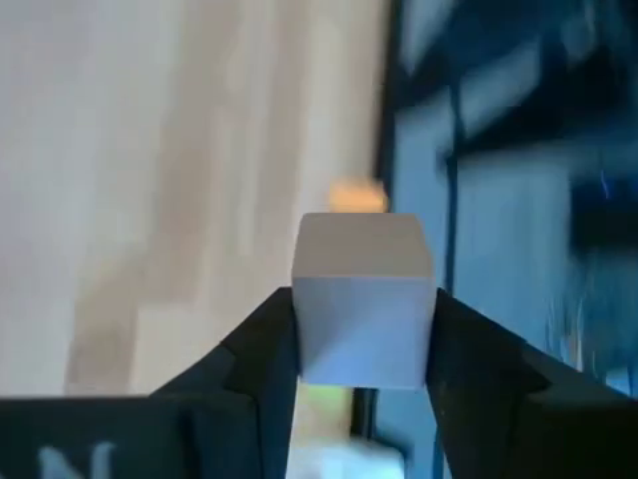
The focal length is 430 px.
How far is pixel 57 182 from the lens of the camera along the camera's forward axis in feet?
0.926

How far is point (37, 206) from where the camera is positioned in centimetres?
27.4

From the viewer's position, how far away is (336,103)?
458mm

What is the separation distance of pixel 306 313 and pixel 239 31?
0.371 meters

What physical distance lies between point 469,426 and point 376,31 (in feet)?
1.653

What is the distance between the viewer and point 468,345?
7.6 cm

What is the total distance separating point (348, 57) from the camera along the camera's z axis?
1.537 feet

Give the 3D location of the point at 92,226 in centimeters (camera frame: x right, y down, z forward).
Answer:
(-15.7, -0.9, 29.3)

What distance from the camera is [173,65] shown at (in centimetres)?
34.9

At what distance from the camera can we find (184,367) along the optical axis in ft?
1.076

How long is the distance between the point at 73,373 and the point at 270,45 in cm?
32.5

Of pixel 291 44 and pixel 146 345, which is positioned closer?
pixel 146 345

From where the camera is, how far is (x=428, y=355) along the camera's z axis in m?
0.091

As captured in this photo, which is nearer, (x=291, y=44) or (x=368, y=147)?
(x=291, y=44)

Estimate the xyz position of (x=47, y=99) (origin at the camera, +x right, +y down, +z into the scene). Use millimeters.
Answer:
(-188, -97, 291)

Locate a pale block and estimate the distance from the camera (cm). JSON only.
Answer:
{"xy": [363, 300], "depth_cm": 9.0}

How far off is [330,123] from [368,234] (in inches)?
14.35

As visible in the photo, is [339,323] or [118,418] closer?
[118,418]
